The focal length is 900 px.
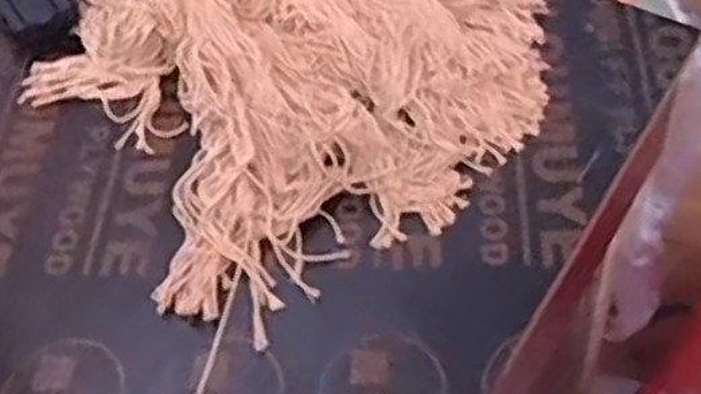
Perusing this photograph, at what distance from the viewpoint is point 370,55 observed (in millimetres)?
548

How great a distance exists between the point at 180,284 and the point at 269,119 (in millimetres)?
114

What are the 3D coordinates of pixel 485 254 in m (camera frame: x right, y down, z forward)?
(0.075, 0.032, 0.497)

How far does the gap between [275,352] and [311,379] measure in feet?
0.083

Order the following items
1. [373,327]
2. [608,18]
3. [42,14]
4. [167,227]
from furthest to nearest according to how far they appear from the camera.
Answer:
[42,14] → [608,18] → [167,227] → [373,327]

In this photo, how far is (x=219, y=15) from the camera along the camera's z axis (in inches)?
22.50

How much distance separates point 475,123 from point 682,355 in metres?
0.715

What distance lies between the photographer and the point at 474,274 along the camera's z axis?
1.609 ft

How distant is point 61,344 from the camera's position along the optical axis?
0.494 meters

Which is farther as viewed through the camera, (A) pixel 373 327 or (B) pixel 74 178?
(B) pixel 74 178

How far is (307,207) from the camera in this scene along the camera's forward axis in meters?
0.512

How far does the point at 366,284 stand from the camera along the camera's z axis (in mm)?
492

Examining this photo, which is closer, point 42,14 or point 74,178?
point 74,178

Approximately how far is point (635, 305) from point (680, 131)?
7.43 inches

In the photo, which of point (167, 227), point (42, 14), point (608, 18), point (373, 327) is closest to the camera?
point (373, 327)

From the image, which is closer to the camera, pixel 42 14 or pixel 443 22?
pixel 443 22

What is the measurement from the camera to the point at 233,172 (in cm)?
52.1

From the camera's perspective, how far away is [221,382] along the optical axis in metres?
0.469

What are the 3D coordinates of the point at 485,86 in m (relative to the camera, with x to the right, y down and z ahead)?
(0.082, -0.067, 0.537)

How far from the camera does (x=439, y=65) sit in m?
0.546

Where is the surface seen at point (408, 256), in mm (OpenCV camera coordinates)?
(32, 33, 499)

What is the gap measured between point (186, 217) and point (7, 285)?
105mm

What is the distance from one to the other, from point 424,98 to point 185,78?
155 mm
